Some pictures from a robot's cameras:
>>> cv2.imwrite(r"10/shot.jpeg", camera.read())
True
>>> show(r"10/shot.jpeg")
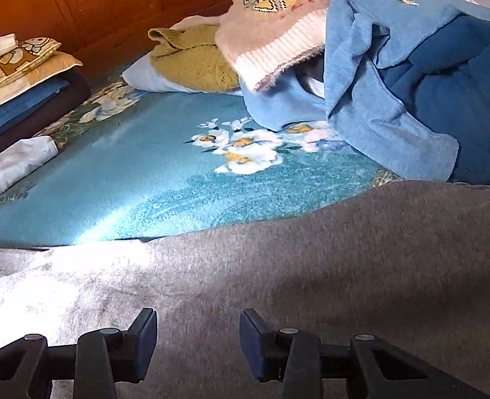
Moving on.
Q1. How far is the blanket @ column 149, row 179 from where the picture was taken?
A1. 16.9 inches

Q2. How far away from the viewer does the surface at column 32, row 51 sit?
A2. 26.9 inches

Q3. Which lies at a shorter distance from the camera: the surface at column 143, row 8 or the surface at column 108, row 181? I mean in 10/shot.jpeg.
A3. the surface at column 108, row 181

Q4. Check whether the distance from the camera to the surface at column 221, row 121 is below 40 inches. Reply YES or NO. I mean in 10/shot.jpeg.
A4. YES

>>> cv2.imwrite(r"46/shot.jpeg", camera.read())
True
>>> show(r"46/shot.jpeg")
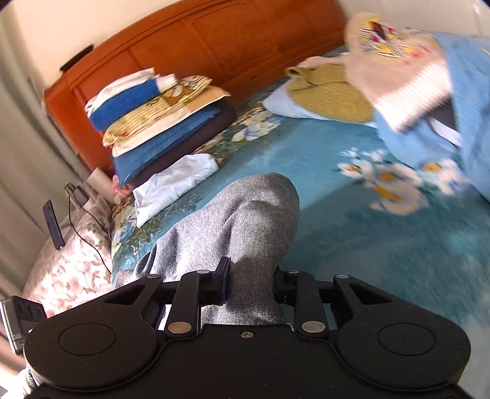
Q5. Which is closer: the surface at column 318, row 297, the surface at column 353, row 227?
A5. the surface at column 318, row 297

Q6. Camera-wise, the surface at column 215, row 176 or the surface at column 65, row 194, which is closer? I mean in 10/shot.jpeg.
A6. the surface at column 215, row 176

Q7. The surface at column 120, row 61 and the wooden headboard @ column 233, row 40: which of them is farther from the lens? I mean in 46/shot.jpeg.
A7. the wooden headboard @ column 233, row 40

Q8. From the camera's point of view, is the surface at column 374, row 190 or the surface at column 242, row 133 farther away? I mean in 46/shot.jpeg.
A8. the surface at column 242, row 133

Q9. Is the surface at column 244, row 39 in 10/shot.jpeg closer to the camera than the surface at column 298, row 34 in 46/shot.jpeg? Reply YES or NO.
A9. YES

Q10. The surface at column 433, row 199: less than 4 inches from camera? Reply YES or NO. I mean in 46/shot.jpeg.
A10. NO

